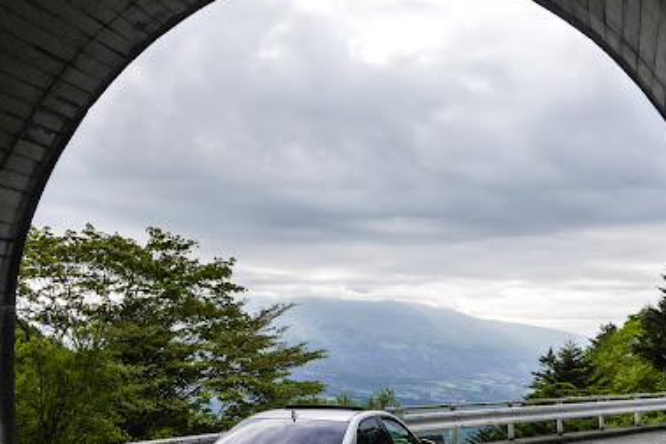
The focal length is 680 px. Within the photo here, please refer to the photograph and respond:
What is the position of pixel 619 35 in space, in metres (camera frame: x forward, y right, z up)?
(4.65, 1.96, 1.27)

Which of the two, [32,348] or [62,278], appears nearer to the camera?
[32,348]

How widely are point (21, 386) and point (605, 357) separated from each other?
57.1 m

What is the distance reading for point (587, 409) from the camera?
17.5m

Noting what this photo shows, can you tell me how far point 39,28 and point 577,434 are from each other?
16445 mm

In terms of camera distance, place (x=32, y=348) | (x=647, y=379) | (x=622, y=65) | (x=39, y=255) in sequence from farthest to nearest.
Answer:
1. (x=647, y=379)
2. (x=39, y=255)
3. (x=32, y=348)
4. (x=622, y=65)

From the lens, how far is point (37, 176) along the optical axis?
6.34m

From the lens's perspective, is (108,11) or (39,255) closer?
(108,11)

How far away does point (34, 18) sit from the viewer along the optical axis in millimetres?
5233

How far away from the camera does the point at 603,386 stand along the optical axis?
5627 cm

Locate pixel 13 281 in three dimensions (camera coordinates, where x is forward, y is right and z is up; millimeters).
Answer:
(6529, -2996, -574)

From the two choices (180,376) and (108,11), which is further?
(180,376)

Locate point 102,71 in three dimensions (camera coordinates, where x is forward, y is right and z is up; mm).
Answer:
(6124, -1988, 1298)

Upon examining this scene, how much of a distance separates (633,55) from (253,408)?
18274 millimetres

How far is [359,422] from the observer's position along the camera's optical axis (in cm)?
701

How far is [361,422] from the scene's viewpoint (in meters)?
7.06

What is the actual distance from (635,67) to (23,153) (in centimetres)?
503

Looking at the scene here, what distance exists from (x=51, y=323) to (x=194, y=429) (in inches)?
203

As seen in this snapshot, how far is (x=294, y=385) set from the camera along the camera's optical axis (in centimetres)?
2138

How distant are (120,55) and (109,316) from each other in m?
15.4

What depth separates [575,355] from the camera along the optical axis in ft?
139

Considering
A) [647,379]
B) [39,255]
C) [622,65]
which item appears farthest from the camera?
[647,379]

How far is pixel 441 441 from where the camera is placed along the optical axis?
34.1ft
